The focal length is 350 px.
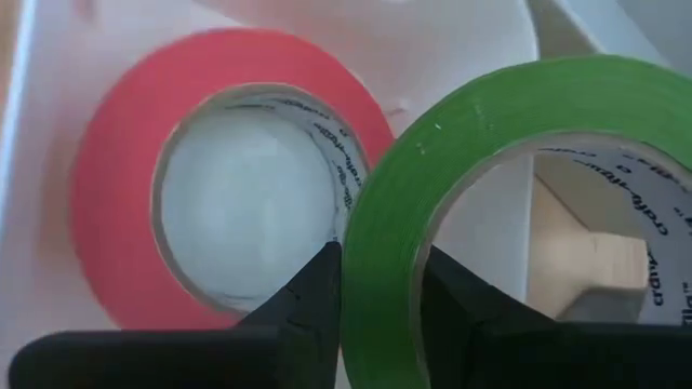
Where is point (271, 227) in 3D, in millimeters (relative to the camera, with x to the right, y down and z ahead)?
(-33, 14, 161)

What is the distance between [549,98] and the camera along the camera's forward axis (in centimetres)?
8.4

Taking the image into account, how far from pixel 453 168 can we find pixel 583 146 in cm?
3.4

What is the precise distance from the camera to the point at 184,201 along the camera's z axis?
0.148m

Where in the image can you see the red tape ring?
(114, 205)

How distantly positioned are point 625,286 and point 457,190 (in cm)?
19.7

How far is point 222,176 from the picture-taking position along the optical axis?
15.5 centimetres

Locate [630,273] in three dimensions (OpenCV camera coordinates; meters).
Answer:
(0.175, 0.047, 0.212)

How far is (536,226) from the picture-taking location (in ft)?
0.664

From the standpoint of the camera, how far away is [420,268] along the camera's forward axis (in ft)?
0.285

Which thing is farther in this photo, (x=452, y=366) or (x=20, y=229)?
(x=20, y=229)

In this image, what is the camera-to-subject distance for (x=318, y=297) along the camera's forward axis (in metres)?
0.069

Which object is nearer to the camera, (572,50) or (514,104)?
(514,104)

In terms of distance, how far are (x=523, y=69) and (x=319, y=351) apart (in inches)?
3.08

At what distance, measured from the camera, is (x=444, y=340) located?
75 millimetres

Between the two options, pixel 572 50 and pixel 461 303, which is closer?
pixel 461 303

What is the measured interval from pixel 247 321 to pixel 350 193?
0.104 meters

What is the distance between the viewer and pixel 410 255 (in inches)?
3.38
